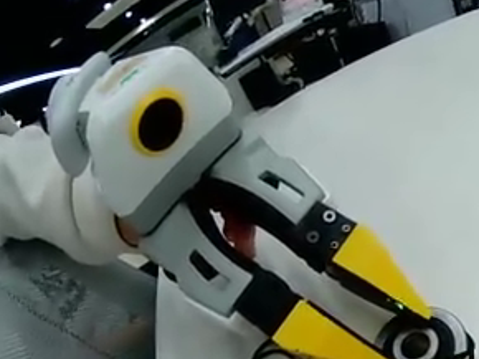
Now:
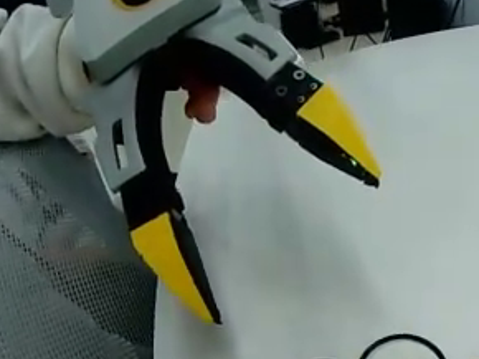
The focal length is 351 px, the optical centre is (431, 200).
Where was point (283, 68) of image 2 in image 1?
moved
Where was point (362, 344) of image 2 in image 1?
hidden
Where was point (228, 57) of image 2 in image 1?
moved
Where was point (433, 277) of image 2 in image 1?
hidden
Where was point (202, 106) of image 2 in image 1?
moved
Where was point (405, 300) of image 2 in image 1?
hidden
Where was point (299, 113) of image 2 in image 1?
moved
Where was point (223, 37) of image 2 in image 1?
moved
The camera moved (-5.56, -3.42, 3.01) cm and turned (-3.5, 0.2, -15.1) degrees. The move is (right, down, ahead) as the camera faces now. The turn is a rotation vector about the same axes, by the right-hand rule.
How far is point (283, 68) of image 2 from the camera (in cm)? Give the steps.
Same point in image 1: it moved, so can't triangulate
Estimated depth ≈ 14.5 cm
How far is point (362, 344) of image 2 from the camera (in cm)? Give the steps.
Same point in image 1: hidden, so can't triangulate
Estimated depth ≈ 15.8 cm
